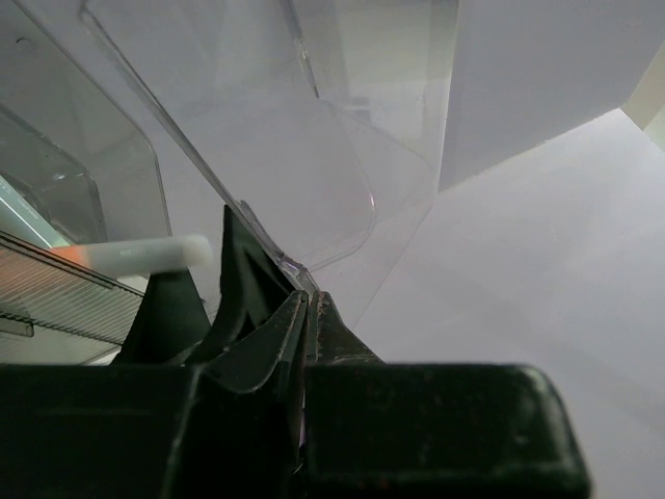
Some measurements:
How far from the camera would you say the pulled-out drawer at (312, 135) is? Somewhere near 19.5 inches.
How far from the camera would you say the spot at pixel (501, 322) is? Somewhere near 28.1 inches.
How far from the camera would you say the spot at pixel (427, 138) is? Somewhere near 23.7 inches.
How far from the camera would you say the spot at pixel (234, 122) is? Somewhere near 16.2 inches.
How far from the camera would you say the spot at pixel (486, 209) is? Somewhere near 30.8 inches.
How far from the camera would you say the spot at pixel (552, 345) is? Somewhere near 26.8 inches.
